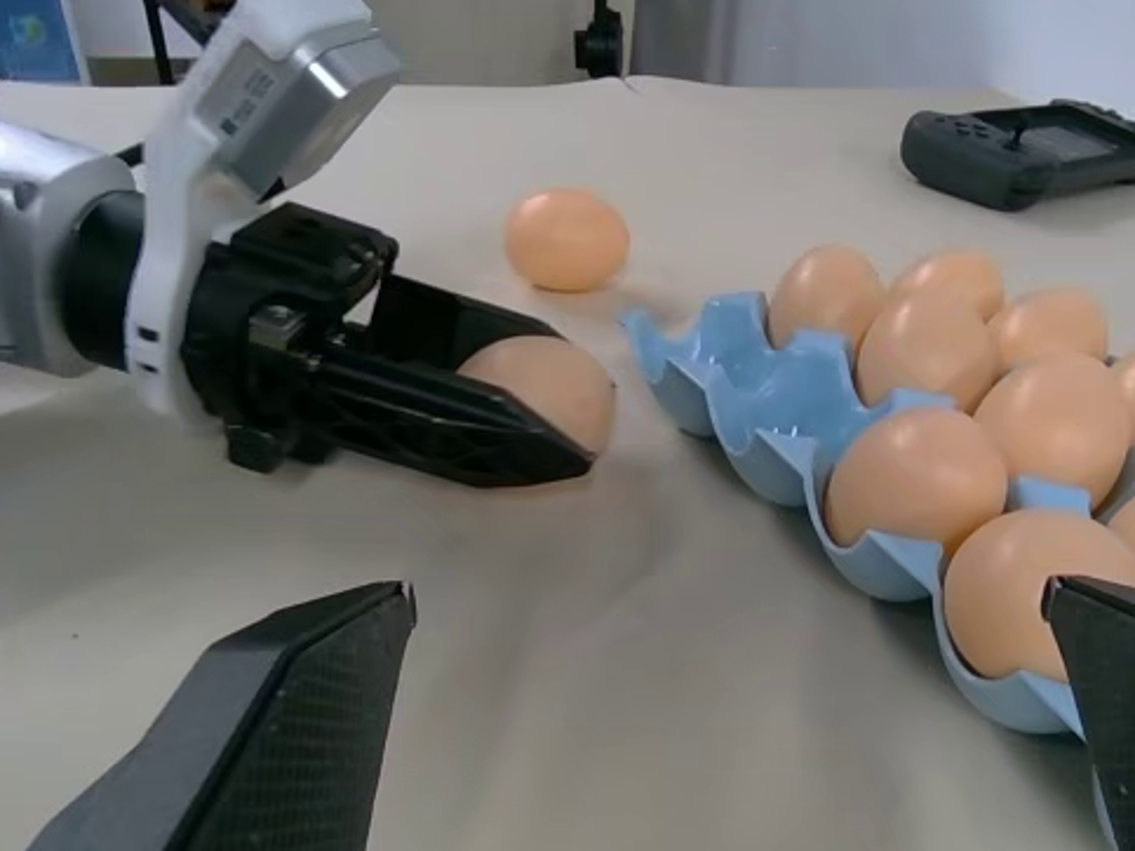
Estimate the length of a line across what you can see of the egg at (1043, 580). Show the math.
Physical span ≈ 4.2 cm
Edge pixels: (966, 660), (1099, 524)
Apparent span = sqrt((1099 - 966)^2 + (660 - 524)^2) = 190 px
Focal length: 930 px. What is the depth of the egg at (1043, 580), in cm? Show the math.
Depth = focal length * physical span / apparent span = 930 * 4.2 / 190 = 20.6 cm
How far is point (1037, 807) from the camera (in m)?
0.196
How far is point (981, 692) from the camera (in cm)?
20.3
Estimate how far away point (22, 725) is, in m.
0.188
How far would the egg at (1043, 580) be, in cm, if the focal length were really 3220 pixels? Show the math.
Depth = focal length * physical span / apparent span = 3220 * 4.2 / 190 = 71.2 cm
